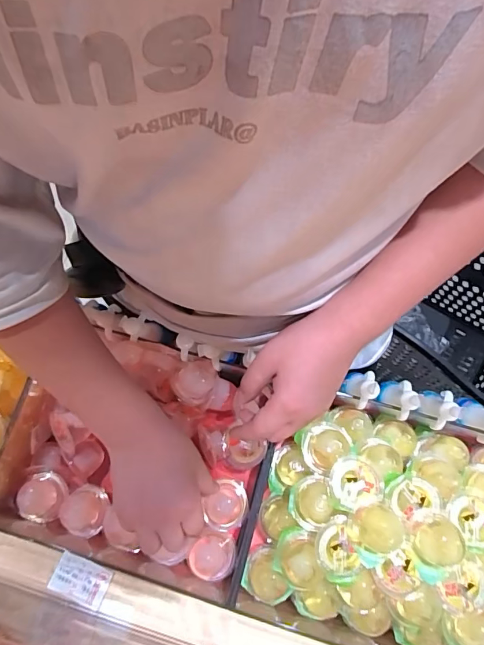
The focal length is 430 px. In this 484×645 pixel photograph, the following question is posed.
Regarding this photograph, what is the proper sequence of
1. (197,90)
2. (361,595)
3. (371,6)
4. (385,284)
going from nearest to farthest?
1. (371,6)
2. (197,90)
3. (385,284)
4. (361,595)

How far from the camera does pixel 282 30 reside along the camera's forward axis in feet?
0.56

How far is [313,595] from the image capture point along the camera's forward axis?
1.527ft

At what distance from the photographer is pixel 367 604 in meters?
0.42

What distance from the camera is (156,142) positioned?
0.23 m

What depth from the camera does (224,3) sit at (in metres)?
0.17

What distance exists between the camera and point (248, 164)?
235 millimetres

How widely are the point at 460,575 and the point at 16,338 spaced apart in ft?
1.52

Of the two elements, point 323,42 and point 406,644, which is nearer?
point 323,42

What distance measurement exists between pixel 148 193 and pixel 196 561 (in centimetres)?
39.7

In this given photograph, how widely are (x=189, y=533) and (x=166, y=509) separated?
5.1 centimetres

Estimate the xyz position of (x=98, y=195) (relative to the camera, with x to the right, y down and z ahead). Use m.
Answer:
(-0.092, -0.082, 0.275)

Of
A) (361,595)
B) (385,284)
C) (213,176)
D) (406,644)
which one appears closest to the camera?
(213,176)

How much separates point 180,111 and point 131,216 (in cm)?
9.5

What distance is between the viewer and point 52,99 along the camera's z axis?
0.21 metres

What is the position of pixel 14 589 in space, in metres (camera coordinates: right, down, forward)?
(-0.246, 0.289, 0.464)

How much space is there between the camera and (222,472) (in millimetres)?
563

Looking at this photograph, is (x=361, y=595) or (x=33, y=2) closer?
(x=33, y=2)

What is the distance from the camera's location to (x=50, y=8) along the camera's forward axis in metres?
0.17

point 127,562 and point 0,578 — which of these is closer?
point 0,578

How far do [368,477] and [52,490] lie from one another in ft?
1.25

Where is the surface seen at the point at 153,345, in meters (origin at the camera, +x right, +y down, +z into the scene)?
(-0.108, 0.029, 0.524)

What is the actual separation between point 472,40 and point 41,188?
0.35 m
